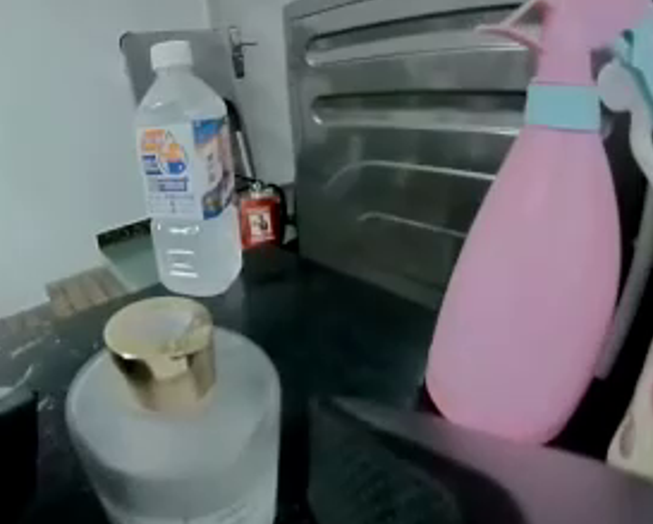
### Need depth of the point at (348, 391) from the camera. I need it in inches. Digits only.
8.6

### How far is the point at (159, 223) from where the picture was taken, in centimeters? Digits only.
26.8

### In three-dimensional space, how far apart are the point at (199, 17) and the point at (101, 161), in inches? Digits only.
42.9

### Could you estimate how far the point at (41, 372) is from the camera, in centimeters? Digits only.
19.3

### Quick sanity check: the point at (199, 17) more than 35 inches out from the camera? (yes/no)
yes

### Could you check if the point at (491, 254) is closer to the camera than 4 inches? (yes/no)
no

